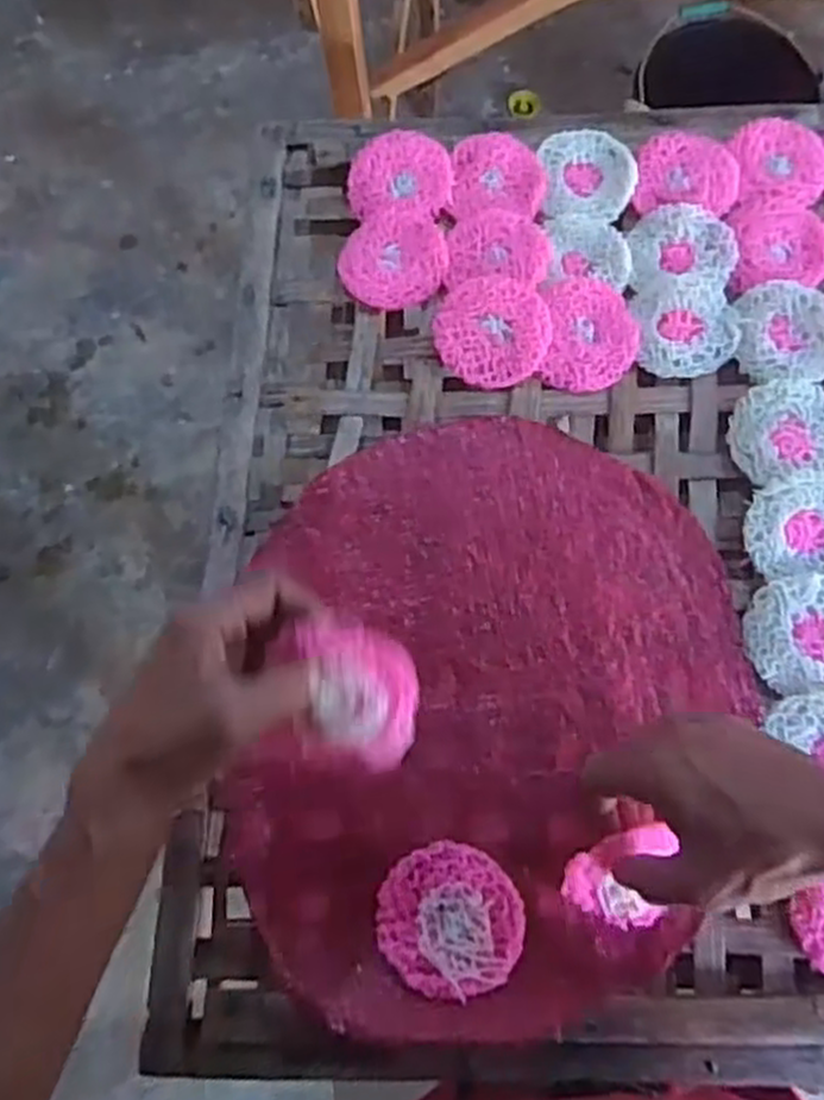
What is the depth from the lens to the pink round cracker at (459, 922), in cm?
48.8
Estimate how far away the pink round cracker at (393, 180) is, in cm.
65.0
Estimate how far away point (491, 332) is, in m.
0.599
